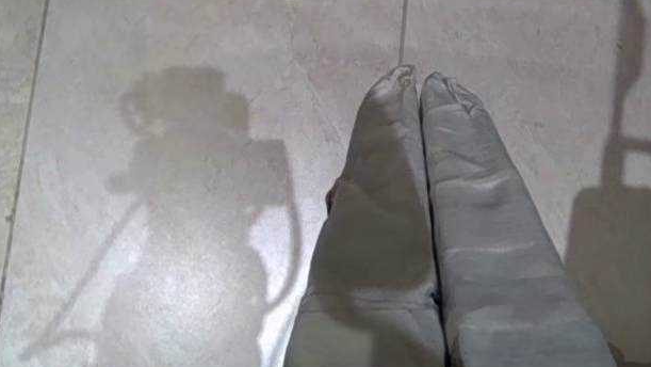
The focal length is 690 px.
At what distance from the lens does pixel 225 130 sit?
65.1 cm

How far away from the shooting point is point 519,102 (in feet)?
2.19

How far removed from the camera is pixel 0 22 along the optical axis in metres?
0.64

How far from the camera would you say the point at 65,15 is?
0.65 meters

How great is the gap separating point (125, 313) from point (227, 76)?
232 millimetres

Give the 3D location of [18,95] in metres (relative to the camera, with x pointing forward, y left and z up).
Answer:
(0.640, 0.276, 0.081)

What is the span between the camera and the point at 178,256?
0.64 metres

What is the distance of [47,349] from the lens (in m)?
0.64

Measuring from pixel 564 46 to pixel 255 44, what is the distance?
30.1 cm

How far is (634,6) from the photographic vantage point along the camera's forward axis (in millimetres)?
681

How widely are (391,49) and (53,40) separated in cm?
31.2

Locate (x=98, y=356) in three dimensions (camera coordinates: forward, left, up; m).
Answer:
(0.637, 0.200, -0.151)

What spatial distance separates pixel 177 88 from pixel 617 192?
0.43 m

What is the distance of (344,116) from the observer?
66.0 cm

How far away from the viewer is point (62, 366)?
63.5 cm

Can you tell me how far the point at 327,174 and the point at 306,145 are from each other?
0.03 m

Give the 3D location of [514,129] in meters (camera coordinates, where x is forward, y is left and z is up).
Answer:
(0.668, -0.182, 0.053)

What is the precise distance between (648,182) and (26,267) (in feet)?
1.92
